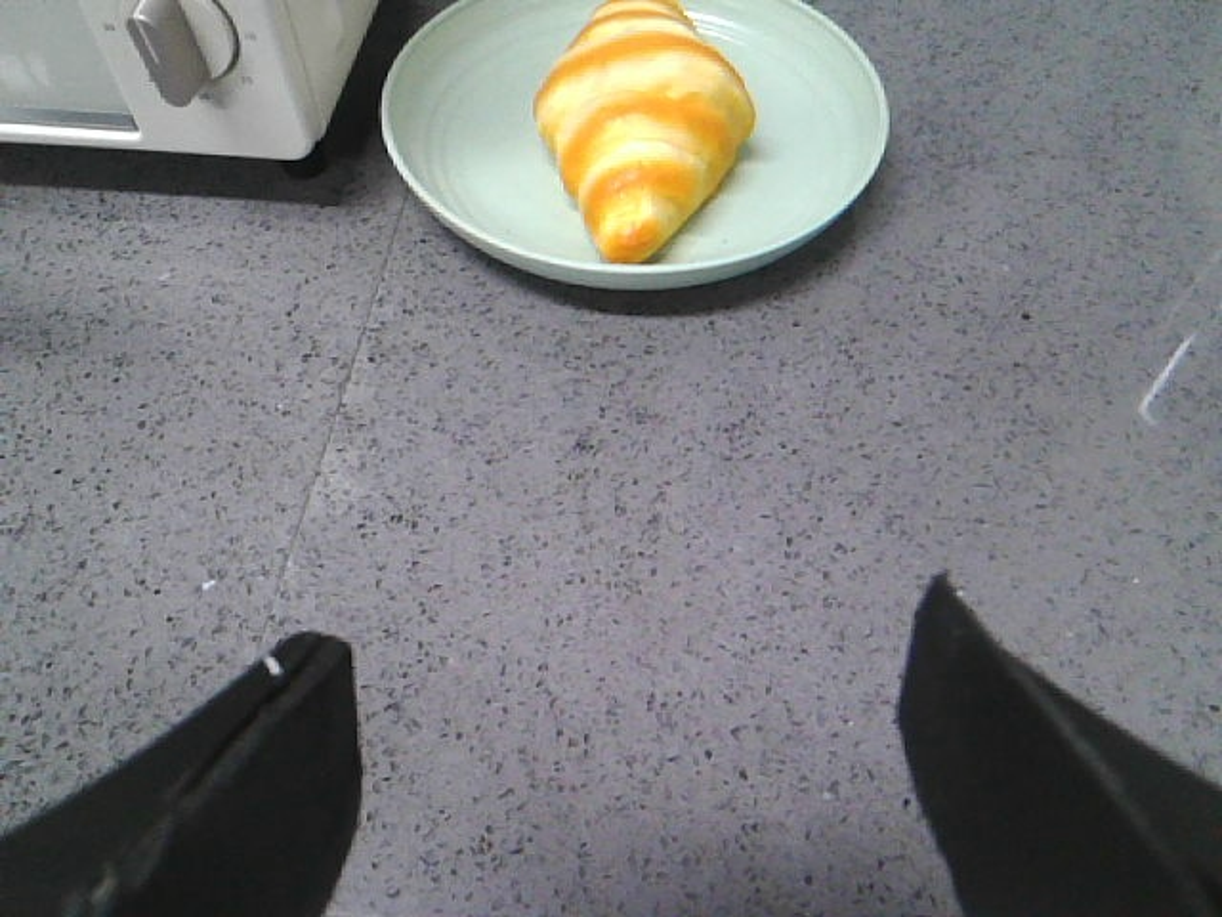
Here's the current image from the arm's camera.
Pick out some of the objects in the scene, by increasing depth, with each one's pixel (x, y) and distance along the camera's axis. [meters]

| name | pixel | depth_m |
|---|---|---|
| white toaster oven | [262, 79] | 0.320 |
| croissant | [642, 121] | 0.339 |
| light green plate | [457, 111] | 0.396 |

